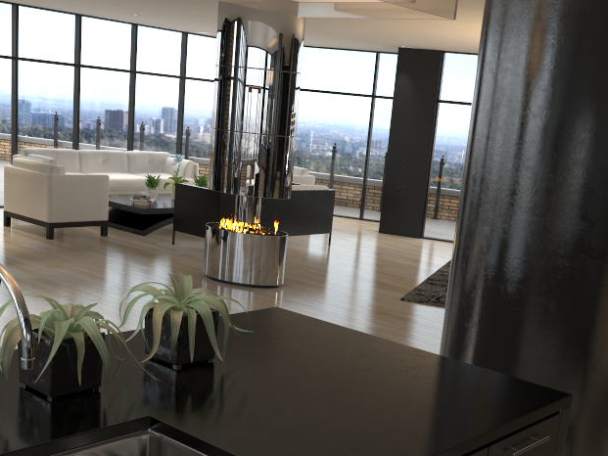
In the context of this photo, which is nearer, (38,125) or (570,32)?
(570,32)

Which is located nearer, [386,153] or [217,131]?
[217,131]

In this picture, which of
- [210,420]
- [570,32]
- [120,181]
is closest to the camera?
[210,420]

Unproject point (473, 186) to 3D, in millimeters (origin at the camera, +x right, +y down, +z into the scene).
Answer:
(721, -175, 3694)

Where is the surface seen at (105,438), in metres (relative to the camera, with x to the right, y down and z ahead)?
(-0.44, 0.47, 1.90)

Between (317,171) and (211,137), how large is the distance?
6348 mm

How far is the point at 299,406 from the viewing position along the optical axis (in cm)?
213

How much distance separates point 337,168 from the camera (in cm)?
1478

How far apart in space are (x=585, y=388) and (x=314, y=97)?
11.6m

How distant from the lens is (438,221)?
13.1 metres

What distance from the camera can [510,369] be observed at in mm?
3646

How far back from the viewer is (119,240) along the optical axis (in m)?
10.6

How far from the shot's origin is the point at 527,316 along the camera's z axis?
360cm

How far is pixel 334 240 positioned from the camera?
12.1 m

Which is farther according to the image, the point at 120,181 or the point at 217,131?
the point at 120,181

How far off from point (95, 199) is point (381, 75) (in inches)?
226

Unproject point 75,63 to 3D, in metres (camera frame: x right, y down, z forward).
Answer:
(-3.29, -2.36, 13.00)

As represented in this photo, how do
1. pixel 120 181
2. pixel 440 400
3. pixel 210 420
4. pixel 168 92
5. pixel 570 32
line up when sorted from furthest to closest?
1. pixel 168 92
2. pixel 120 181
3. pixel 570 32
4. pixel 440 400
5. pixel 210 420

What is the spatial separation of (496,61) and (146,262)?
20.8 ft

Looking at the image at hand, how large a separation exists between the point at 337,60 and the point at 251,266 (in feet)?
22.8

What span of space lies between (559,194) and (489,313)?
22.7 inches

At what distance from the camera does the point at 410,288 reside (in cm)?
923

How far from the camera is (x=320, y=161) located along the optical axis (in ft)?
48.8
